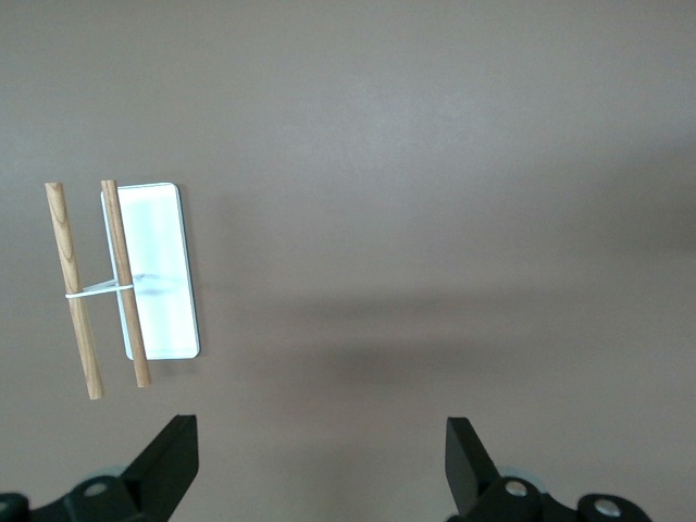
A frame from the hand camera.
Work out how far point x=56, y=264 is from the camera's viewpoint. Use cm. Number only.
58.8

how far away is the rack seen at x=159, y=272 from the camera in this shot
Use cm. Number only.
57.3

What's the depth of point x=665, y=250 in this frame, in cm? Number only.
50.6

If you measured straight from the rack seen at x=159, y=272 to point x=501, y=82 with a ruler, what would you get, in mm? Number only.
500

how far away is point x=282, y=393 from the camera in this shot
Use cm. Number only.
58.8

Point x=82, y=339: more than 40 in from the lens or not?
no

